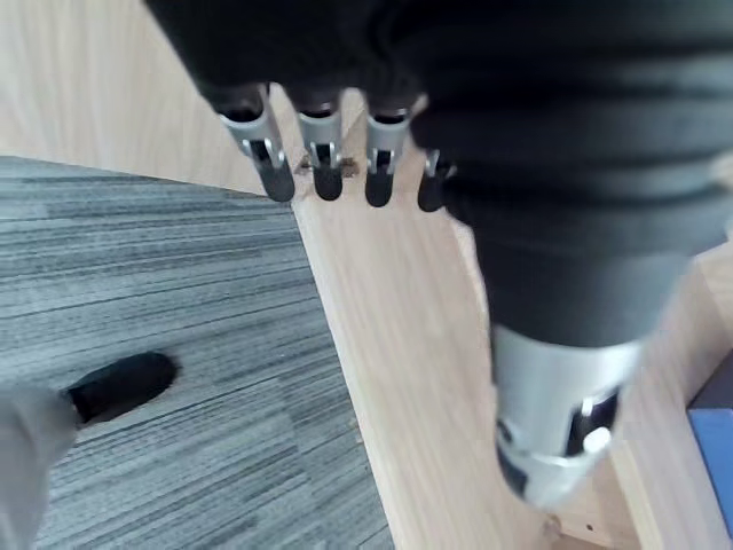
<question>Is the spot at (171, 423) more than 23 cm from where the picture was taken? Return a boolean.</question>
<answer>true</answer>
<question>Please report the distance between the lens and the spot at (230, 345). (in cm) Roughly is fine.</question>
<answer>approx. 56 cm</answer>
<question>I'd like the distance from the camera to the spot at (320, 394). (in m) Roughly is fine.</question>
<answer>approx. 0.61 m</answer>
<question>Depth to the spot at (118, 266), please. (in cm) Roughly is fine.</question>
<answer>approx. 51 cm</answer>
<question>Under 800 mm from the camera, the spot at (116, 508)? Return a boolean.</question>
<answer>true</answer>
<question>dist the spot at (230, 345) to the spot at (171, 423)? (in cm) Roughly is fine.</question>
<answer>approx. 13 cm</answer>
